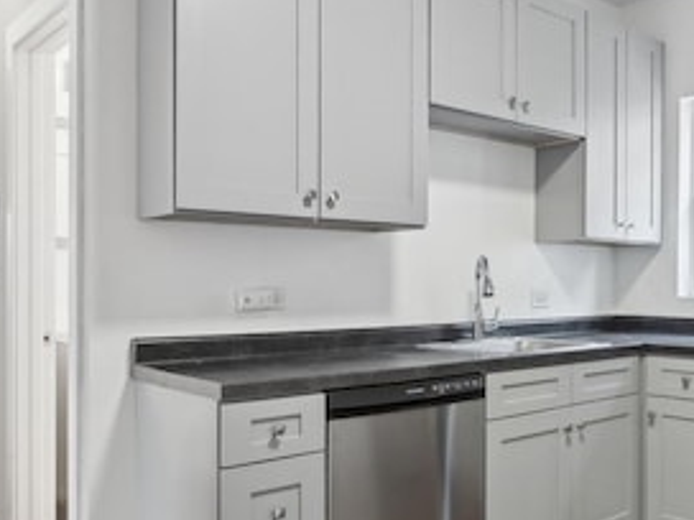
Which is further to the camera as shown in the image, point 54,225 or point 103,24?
point 54,225

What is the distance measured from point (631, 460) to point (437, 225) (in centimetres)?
134

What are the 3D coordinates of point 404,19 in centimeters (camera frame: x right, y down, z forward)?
(23, -87, 303)

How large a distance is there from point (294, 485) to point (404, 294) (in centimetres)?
127

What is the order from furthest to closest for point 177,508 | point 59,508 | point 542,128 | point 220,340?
point 59,508 → point 542,128 → point 220,340 → point 177,508

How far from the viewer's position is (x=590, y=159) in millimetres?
3692

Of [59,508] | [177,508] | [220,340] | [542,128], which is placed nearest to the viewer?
[177,508]

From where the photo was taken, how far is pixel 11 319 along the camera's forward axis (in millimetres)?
3482

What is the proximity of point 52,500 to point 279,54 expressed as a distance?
6.62 ft

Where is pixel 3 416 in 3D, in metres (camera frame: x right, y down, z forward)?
(-1.32, 0.64, 3.60)

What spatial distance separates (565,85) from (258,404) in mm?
2126

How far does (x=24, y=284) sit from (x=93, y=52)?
3.56 feet

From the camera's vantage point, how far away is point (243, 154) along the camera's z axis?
2685 mm

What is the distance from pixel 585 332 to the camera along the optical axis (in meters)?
4.07

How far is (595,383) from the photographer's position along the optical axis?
3.13 m

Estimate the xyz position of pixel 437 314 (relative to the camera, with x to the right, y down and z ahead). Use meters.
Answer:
(0.41, 0.24, 3.56)

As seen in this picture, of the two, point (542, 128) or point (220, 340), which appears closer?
point (220, 340)

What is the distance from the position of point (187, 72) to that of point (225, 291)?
0.75 m

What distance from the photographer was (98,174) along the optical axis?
2.74 meters

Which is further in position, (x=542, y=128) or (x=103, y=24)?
(x=542, y=128)

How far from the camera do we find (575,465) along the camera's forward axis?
3.06 meters

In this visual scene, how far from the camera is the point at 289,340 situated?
3.07 meters

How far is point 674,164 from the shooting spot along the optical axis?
395 centimetres
